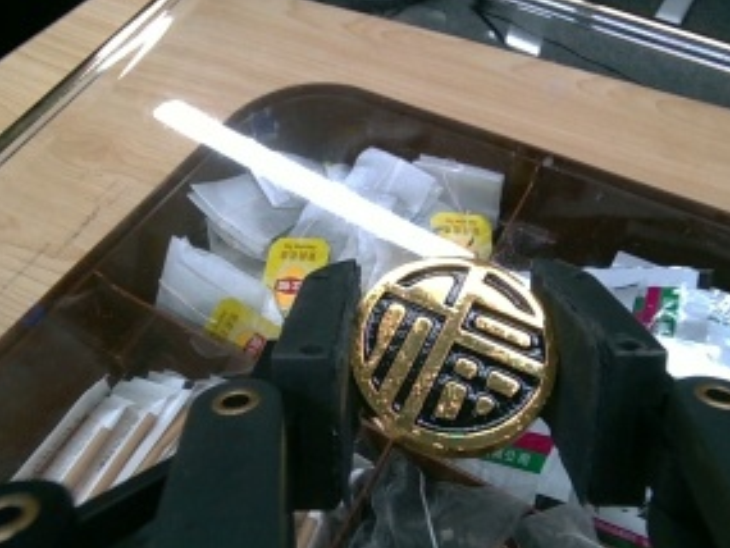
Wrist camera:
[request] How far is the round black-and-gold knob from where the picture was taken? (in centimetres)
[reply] About 8.5cm
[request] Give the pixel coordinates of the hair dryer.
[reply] No hair dryer in this image
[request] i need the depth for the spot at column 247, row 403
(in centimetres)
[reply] About 7.0cm
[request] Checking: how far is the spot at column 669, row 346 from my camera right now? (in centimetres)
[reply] About 18.5cm
